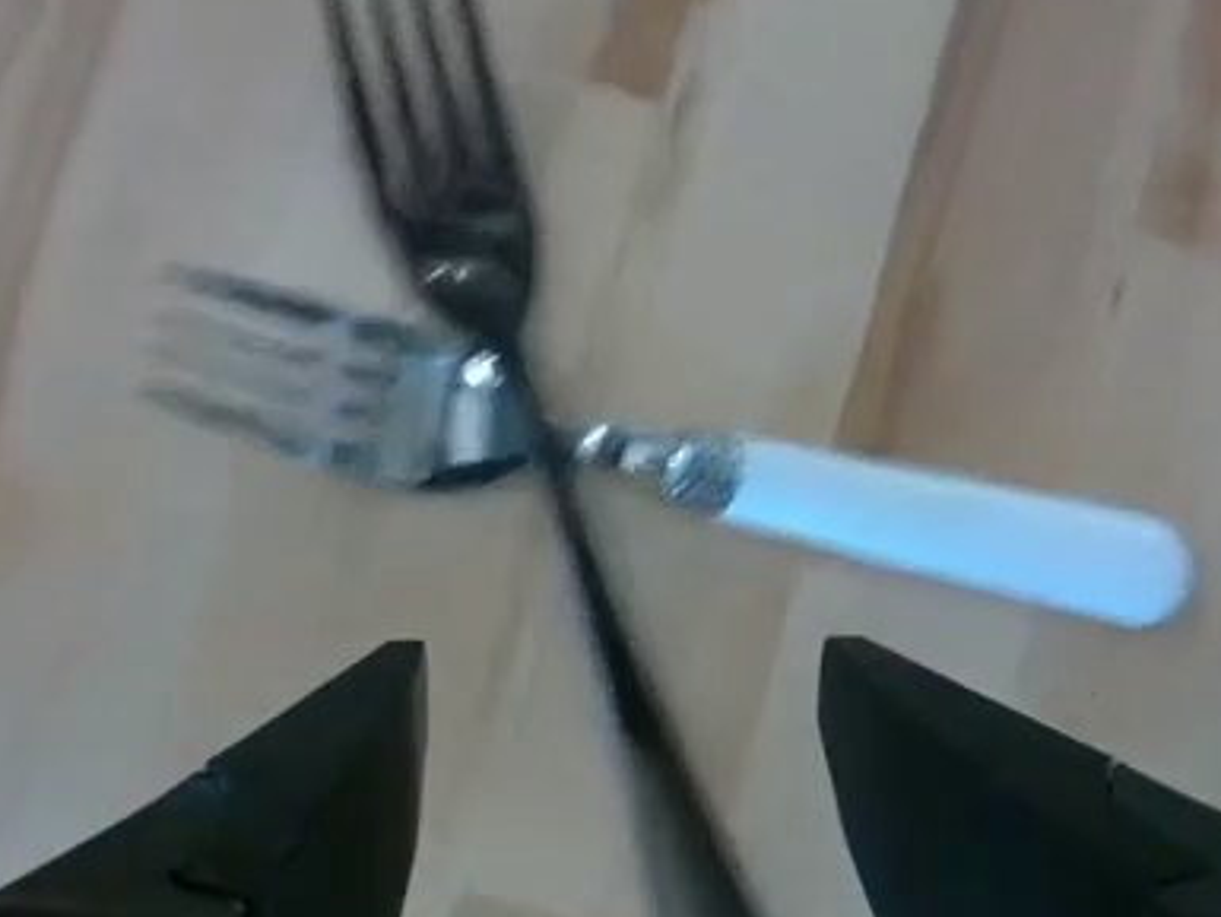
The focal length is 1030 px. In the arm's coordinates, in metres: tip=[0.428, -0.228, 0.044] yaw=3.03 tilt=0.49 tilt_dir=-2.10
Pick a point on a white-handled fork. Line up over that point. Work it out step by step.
White-handled fork: pixel (911, 525)
Spot straight below the gripper: (535, 664)
Gap right in the image ≈ 0.063 m
Gap up in the image ≈ 0.021 m
Image right, in the arm's axes = (cos(yaw), sin(yaw)) = (cos(3.03), sin(3.03)) = (-0.994, 0.111)
Image up, in the arm's axes = (-sin(yaw), cos(yaw)) = (-0.111, -0.994)
Move = gap right × image right + gap up × image up = 0.063 × (-0.994, 0.111) + 0.021 × (-0.111, -0.994) = (-0.065, -0.014) m
New position = tip + move = (0.428, -0.228) + (-0.065, -0.014) = (0.363, -0.242) m
Distance to move = √((-0.065)² + (-0.014)²) = 0.066 m
Lined up before the move (within 0.02 m)? 0.066 ≥ 0.02, so no
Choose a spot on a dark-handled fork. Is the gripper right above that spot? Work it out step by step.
Dark-handled fork: pixel (581, 566)
Spot straight below the gripper: (535, 664)
Gap right in the image ≈ 0.006 m
Gap up in the image ≈ 0.015 m
Image right, in the arm's axes = (cos(yaw), sin(yaw)) = (cos(3.03), sin(3.03)) = (-0.994, 0.111)
Image up, in the arm's axes = (-sin(yaw), cos(yaw)) = (-0.111, -0.994)
Move = gap right × image right + gap up × image up = 0.006 × (-0.994, 0.111) + 0.015 × (-0.111, -0.994) = (-0.008, -0.014) m
New position = tip + move = (0.428, -0.228) + (-0.008, -0.014) = (0.420, -0.242) m
Distance to move = √((-0.008)² + (-0.014)²) = 0.016 m
Lined up (within 0.02 m)? 0.016 < 0.02, so yes
